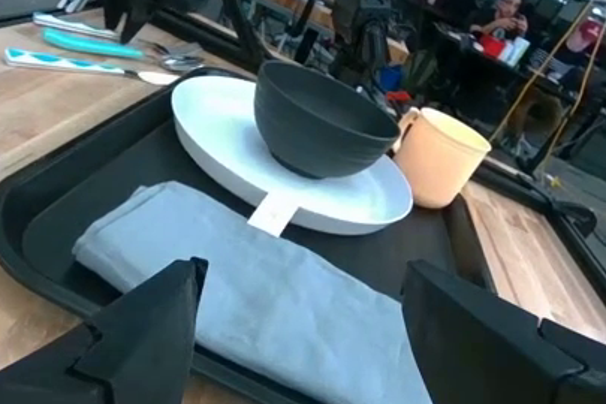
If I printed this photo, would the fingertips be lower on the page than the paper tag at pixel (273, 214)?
Yes.

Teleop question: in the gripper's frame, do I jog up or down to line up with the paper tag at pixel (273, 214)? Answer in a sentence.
For pointing at the paper tag at pixel (273, 214), the required vertical shift in the gripper frame is down.

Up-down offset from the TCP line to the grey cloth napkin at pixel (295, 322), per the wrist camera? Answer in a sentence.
The up/down move of the end effector in its own frame that lines it up with the grey cloth napkin is 11.9 cm down.

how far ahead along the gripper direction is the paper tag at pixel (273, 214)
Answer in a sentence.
The approach-axis offset between the TCP and the paper tag at pixel (273, 214) is 24.2 cm.

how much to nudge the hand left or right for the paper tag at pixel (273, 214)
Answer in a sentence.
Relative to the jaws, the side-to-side position of the paper tag at pixel (273, 214) is 0.5 cm left.

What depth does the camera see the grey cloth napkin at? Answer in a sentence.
The distance from the camera to the grey cloth napkin is 30.1 cm.

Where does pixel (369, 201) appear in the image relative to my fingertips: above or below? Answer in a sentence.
Pixel (369, 201) appears above the fingertips in the image.

